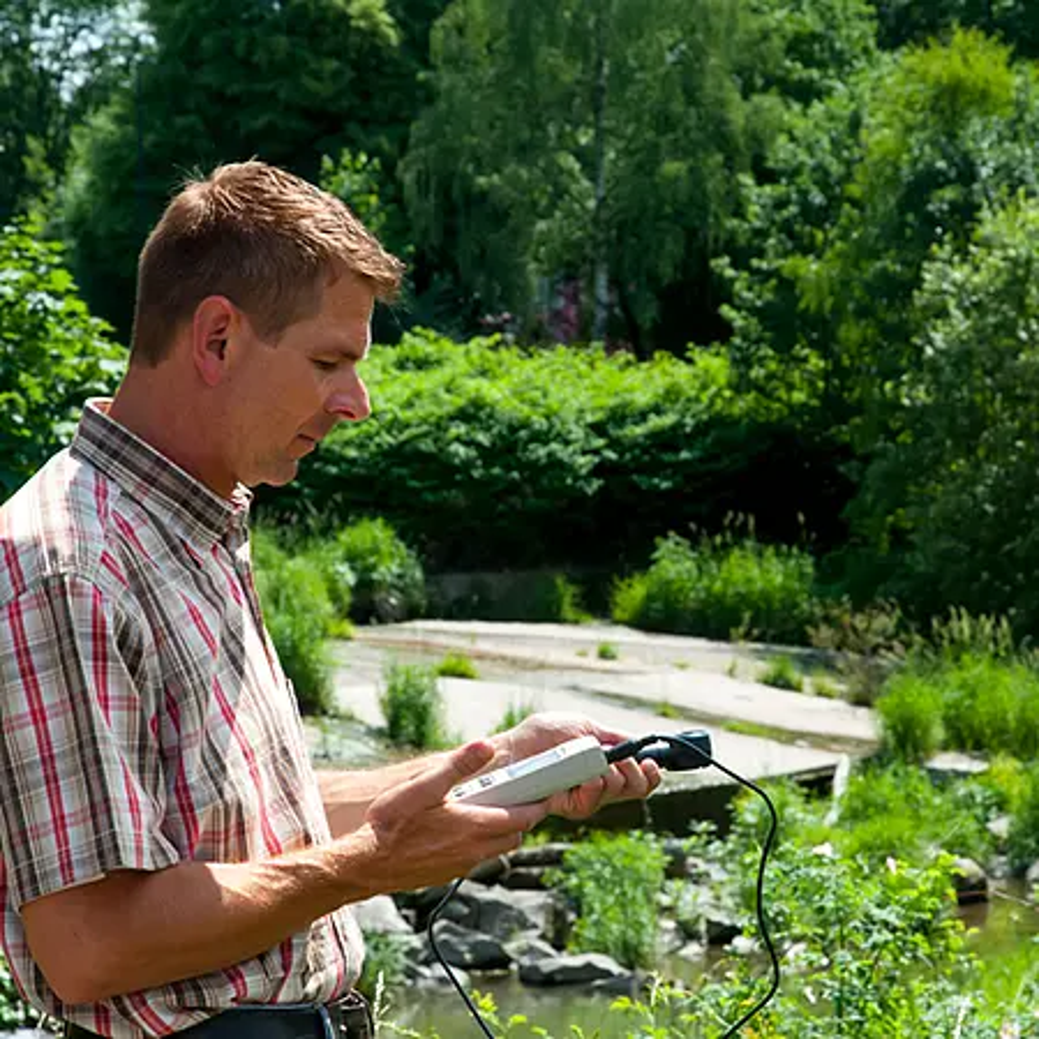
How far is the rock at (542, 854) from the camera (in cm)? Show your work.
Edge pixels: (507, 856), (565, 855)
True size ≈ 27.0 cm
Size in the image = √((565 − 507)² + (856 − 855)²) = 58 px
Focal length ≈ 2090 px
Depth = focal length × true size / size in the image = 2090 × 27.0 / 58 = 972.9 cm
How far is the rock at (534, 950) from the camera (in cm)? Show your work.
Edge pixels: (504, 947), (558, 955)
True size ≈ 22.4 cm
Size in the image = √((558 − 504)² + (955 − 947)²) = 55 px
Depth = focal length × true size / size in the image = 2090 × 22.4 / 55 = 851.2 cm
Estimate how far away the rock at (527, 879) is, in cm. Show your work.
Edge pixels: (501, 881), (545, 880)
True size ≈ 20.1 cm
Size in the image = √((545 − 501)² + (881 − 880)²) = 44 px
Depth = focal length × true size / size in the image = 2090 × 20.1 / 44 = 954.8 cm
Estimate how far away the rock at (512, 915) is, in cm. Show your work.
Edge pixels: (460, 894), (552, 901)
True size ≈ 39.7 cm
Size in the image = √((552 − 460)² + (901 − 894)²) = 92 px
Depth = focal length × true size / size in the image = 2090 × 39.7 / 92 = 901.9 cm
